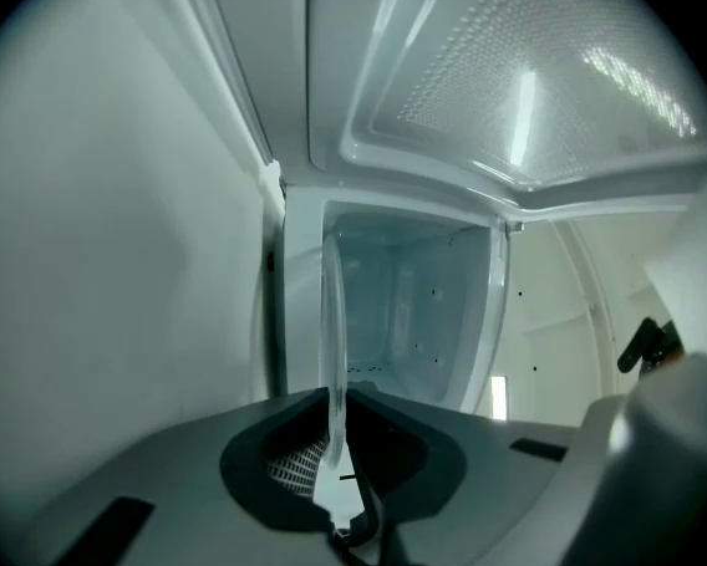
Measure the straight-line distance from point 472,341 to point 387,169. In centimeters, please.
19.7 cm
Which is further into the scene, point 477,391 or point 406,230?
Point 406,230
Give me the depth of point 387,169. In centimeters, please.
10.1 cm
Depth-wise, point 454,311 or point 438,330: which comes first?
Point 454,311
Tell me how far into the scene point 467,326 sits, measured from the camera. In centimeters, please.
20.1 cm
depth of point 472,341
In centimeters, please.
19.1 cm
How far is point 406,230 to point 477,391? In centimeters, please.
24.4 cm
